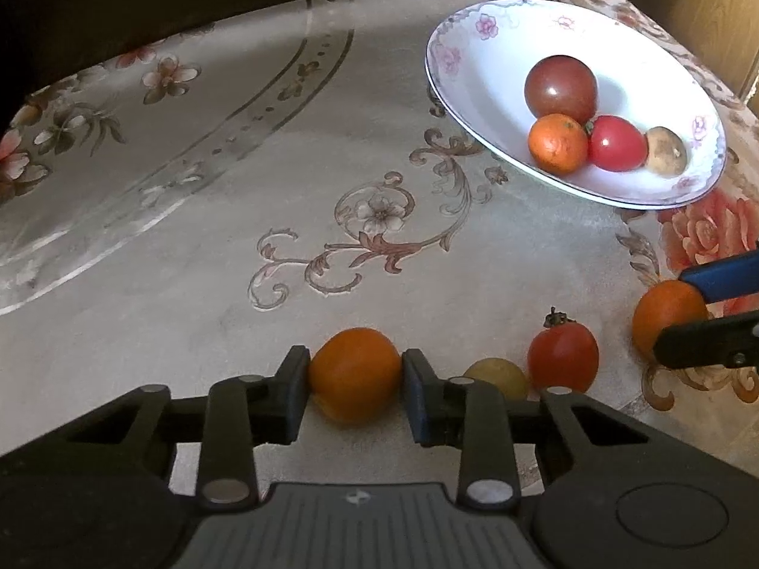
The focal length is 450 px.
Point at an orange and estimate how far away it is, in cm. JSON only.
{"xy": [355, 374], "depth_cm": 14.2}
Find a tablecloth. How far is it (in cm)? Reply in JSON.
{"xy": [209, 221], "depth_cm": 20.9}
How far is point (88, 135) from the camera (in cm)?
24.8
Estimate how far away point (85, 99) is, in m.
0.264
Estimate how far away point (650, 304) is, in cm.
15.4
